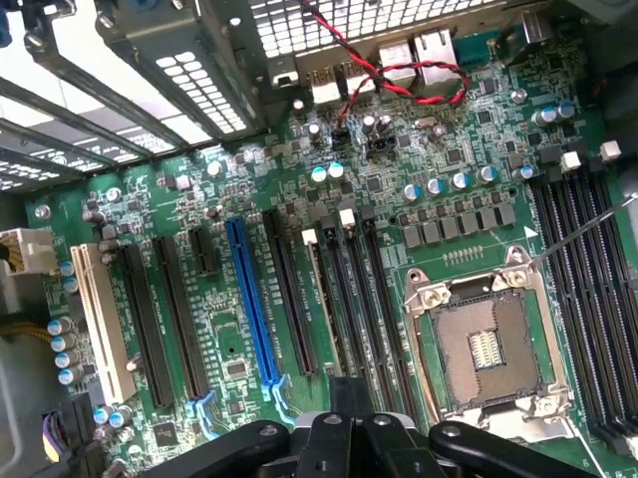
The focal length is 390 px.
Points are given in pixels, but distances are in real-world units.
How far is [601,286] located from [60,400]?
11.78 inches

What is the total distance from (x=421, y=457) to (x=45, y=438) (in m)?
0.192

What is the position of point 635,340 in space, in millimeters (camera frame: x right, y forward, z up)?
(168, 205, -51)

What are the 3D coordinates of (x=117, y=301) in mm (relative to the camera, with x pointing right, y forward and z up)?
(-112, 217, -32)

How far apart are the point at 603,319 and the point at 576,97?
121mm

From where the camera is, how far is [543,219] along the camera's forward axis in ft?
0.683

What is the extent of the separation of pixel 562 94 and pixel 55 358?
31.7 cm

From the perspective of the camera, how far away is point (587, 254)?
0.684 feet

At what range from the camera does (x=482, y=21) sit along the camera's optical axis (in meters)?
0.188

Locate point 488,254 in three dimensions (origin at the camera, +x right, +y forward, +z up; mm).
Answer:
(92, 212, -6)

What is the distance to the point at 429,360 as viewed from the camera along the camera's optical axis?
0.212m

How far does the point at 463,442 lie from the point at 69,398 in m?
0.213

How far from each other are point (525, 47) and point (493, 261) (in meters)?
0.108

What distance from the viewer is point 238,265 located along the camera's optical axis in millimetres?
205

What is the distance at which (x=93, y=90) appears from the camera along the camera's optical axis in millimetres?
132

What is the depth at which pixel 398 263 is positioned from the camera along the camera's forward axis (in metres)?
0.213

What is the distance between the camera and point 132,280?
209 millimetres

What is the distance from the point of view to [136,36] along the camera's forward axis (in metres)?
0.108
